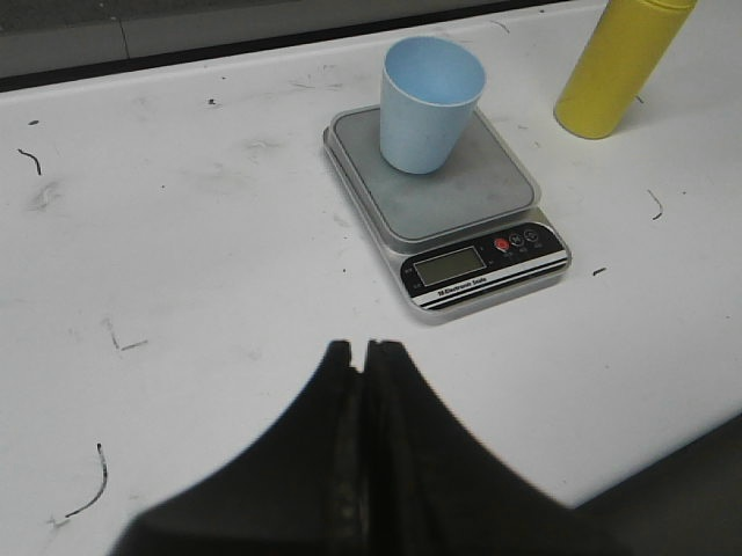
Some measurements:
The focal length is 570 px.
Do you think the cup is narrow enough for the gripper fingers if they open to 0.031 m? no
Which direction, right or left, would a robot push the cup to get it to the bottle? right
